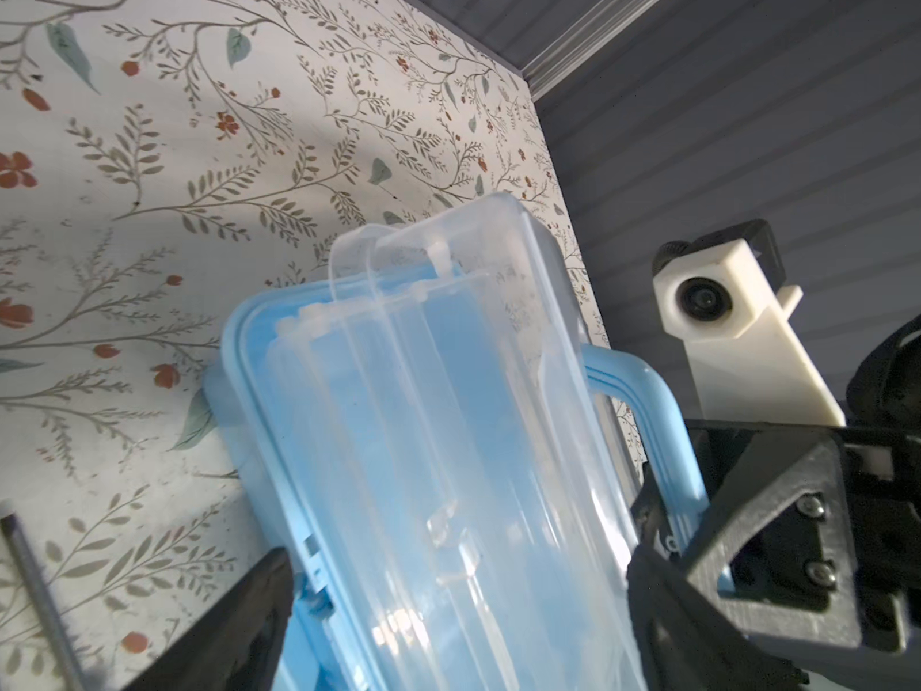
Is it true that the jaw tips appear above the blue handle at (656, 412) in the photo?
No.
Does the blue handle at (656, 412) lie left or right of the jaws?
Easy: right.
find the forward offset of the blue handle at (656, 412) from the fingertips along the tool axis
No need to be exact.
The blue handle at (656, 412): 5 cm.
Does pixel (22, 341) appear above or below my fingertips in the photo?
Pixel (22, 341) appears above the fingertips in the photo.
